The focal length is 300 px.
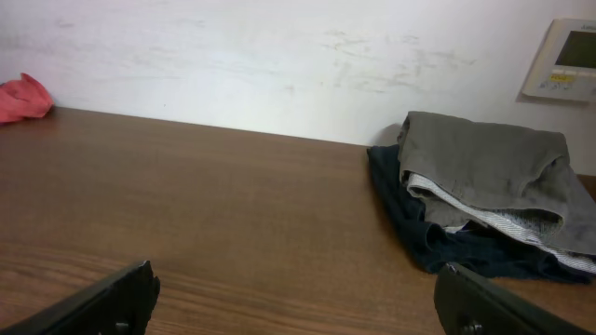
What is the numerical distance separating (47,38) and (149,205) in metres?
0.478

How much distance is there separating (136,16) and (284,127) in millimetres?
345

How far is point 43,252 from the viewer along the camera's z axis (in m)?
0.310

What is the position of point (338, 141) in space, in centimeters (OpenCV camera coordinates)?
(8.9, -5.1, 62.5)

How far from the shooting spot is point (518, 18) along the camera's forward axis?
0.482 meters

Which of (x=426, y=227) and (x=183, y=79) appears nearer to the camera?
(x=426, y=227)

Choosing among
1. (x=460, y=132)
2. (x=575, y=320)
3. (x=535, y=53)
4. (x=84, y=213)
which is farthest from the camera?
(x=535, y=53)

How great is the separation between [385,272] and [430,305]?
53 millimetres

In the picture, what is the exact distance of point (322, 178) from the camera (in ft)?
1.619

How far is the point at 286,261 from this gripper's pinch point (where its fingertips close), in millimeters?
244

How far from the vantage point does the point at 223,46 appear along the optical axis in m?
0.566

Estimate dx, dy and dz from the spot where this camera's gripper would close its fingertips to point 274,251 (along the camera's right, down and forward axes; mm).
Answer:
(-23, 61, 245)

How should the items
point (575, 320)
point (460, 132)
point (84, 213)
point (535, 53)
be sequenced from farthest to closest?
point (535, 53)
point (460, 132)
point (84, 213)
point (575, 320)

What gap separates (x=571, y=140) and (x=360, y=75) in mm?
419

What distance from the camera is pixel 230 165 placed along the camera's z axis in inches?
19.88

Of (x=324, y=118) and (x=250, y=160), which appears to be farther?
(x=324, y=118)

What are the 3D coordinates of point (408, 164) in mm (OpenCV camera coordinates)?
(144, -3, 386)

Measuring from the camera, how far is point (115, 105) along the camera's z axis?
2.138 ft

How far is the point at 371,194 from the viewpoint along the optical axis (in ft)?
1.519

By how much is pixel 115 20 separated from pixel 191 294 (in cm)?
54.5

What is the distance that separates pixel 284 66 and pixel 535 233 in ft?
1.494

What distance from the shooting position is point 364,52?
539mm

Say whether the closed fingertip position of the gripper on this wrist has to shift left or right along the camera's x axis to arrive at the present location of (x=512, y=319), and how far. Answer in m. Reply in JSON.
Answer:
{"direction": "right", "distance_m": 0.046}

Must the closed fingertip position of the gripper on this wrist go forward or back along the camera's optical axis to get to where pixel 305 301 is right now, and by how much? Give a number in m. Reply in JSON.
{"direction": "forward", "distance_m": 0.192}

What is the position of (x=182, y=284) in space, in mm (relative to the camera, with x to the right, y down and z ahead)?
(-109, 114, 291)

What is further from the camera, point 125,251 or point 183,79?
point 183,79

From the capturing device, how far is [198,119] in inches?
25.33
